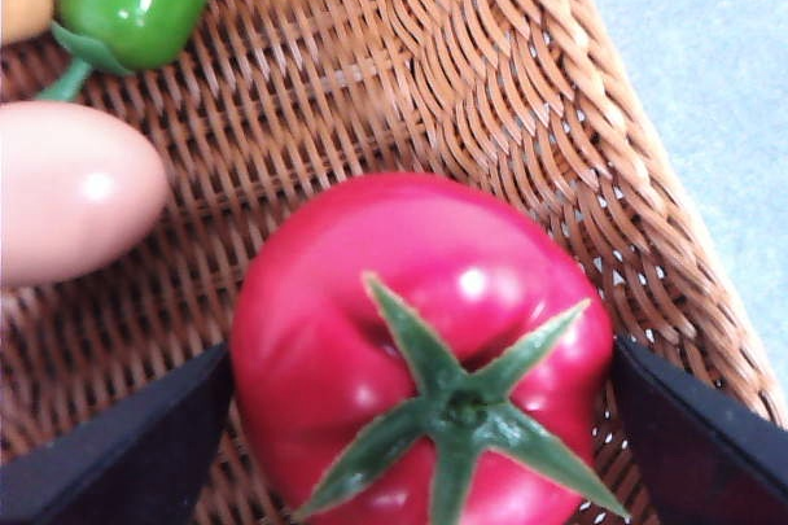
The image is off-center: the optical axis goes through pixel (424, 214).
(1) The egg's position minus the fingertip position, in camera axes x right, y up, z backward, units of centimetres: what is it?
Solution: -7.9, 3.6, -1.3
